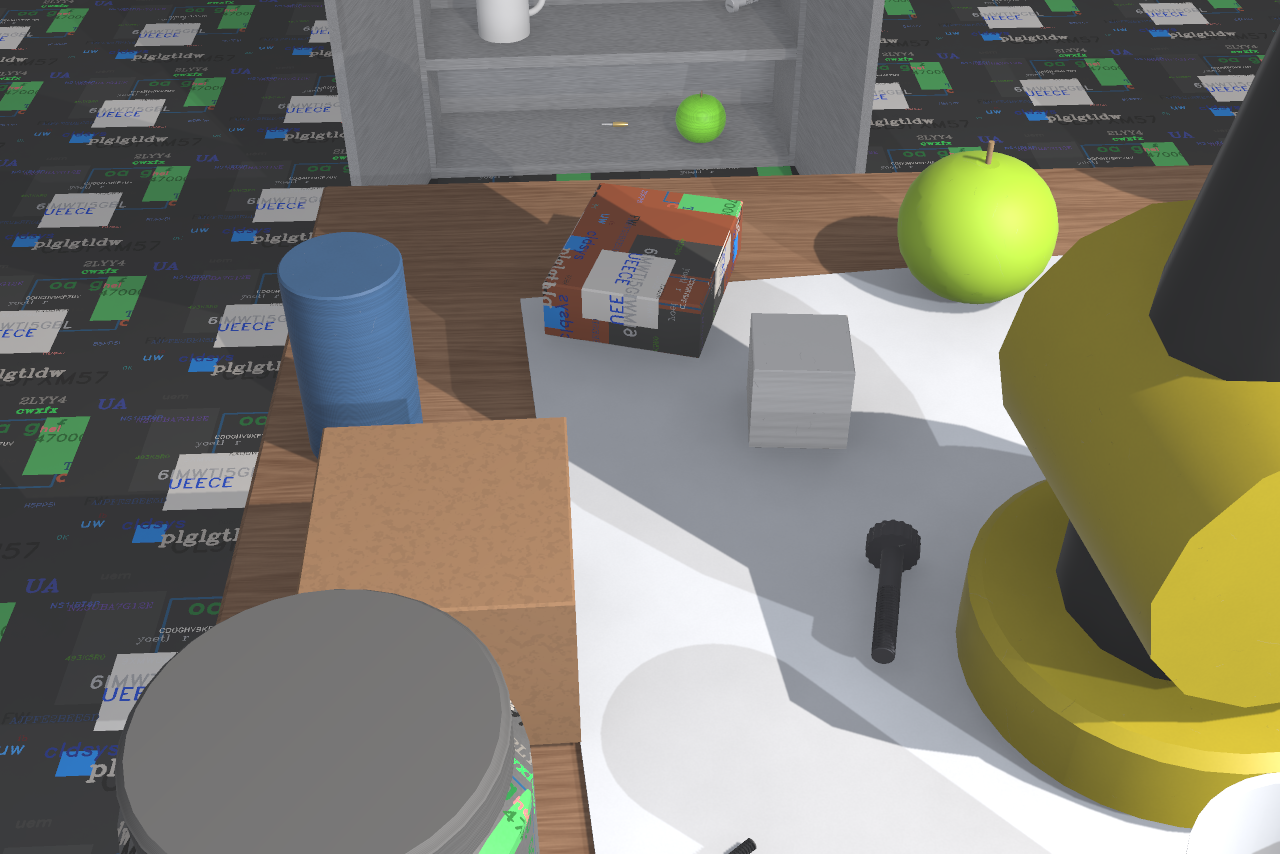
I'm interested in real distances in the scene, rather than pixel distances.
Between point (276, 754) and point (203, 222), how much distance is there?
186.0 centimetres

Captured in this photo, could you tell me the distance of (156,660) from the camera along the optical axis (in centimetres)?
138.9

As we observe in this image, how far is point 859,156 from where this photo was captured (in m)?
1.84

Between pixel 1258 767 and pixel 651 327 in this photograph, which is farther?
pixel 651 327

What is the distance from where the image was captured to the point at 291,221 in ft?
6.66

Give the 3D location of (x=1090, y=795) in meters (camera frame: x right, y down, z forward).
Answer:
(0.136, 0.111, 0.425)

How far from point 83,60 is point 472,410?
2156 mm

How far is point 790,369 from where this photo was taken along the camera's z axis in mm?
535

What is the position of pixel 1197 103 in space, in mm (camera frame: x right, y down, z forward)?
(914, -530, 2313)

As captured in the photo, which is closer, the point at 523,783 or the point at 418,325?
the point at 523,783

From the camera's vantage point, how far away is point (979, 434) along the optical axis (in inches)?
22.26

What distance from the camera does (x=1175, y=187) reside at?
2.368ft

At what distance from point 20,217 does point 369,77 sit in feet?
2.00

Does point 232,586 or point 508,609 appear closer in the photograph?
point 508,609

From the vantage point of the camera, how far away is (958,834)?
0.42 metres

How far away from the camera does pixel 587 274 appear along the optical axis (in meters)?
0.61

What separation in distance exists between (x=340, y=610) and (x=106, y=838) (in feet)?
3.43

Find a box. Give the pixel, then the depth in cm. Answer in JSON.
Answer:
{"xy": [644, 270], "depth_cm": 60.8}

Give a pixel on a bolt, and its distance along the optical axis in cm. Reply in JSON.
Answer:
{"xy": [892, 560], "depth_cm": 49.1}
